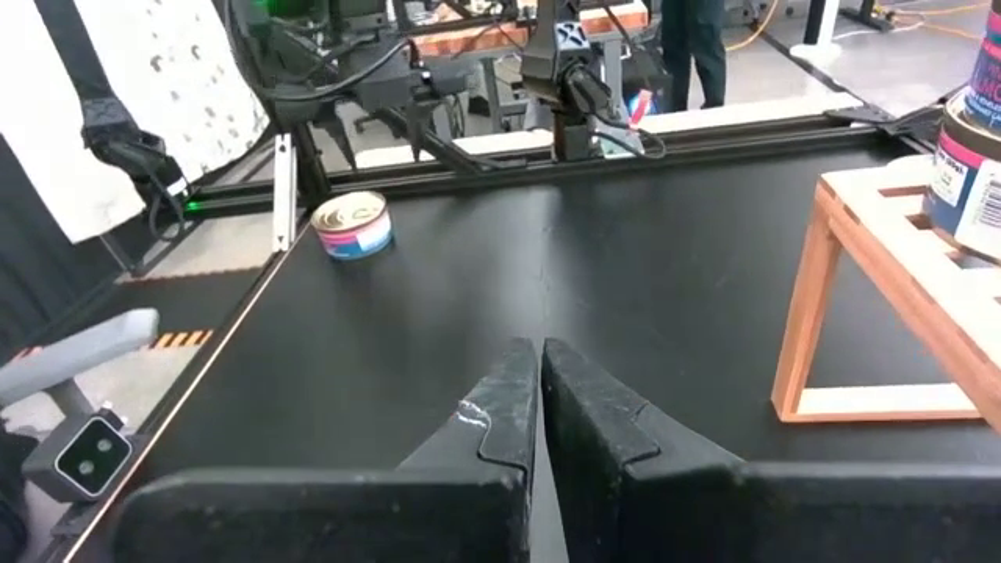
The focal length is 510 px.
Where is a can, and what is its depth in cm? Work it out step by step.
Position in the image: (352, 225)
Edge pixels: (319, 235), (388, 216)
Span in the image = sqrt((388 - 319)^2 + (235 - 216)^2) = 72 px
Real span: about 7.9 cm
Depth = focal length * real span / span in the image = 510 * 7.9 / 72 = 56.0 cm
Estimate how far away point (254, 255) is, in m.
2.464
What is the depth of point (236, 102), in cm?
327.0
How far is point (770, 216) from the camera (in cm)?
51.4
